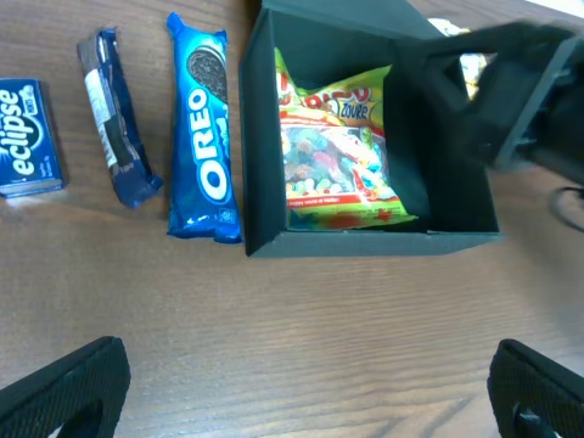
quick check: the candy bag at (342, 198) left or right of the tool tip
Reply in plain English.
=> To center on the candy bag at (342, 198), the arm must translate right.
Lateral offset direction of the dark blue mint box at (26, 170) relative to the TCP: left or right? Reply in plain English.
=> The lateral correction needed for the dark blue mint box at (26, 170) is to the left.
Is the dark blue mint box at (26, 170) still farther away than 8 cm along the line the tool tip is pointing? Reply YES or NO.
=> YES
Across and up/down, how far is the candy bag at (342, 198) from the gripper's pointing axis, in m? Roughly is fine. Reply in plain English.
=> To center the candy bag at (342, 198) on the tool axis, the gripper moves 0.03 m right and 0.06 m down.
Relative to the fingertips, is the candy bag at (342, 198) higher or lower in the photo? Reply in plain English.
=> The candy bag at (342, 198) is higher in the photo.
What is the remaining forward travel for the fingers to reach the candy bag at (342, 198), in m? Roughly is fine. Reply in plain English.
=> Measured along the approach axis, the fingertips are short of the candy bag at (342, 198) by 0.24 m.
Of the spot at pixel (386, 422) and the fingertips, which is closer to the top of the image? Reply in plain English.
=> The fingertips are nearer the top of the image than the spot at pixel (386, 422).
